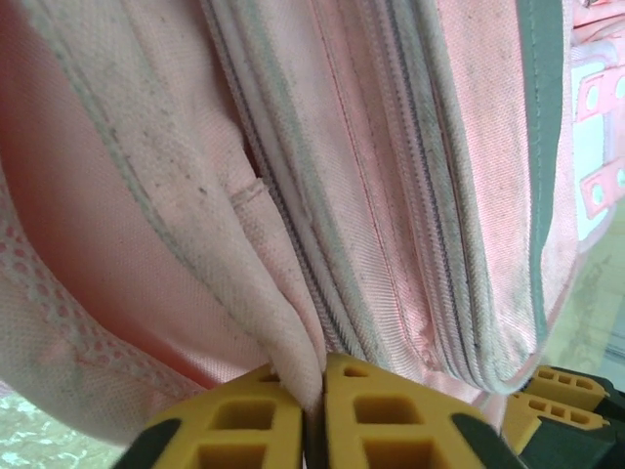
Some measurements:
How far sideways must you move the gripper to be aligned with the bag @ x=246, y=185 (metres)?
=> 0.013 m left
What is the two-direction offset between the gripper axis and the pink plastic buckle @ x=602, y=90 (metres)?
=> 0.165 m right; 0.050 m up
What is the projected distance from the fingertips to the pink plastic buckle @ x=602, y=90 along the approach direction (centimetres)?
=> 16.0 cm
